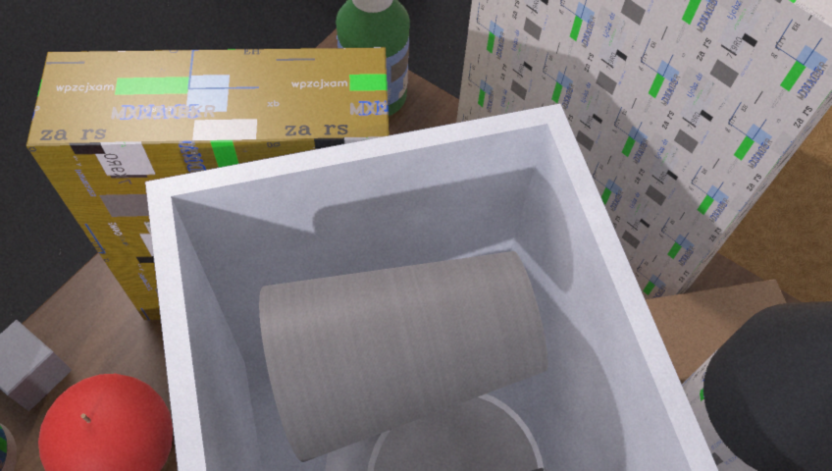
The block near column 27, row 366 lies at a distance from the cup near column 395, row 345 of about 30.5 centimetres.
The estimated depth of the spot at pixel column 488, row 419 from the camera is 42.6 centimetres.
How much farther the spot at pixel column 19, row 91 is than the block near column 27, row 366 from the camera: 130.5 centimetres.
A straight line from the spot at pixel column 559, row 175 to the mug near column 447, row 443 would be 18.5 centimetres long.
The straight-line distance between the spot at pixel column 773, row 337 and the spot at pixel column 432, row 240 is 19.0 centimetres.
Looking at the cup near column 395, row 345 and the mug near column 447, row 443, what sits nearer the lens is the cup.
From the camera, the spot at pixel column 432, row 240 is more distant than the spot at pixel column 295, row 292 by 12.4 centimetres.
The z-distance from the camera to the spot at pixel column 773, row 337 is 34.7 centimetres.
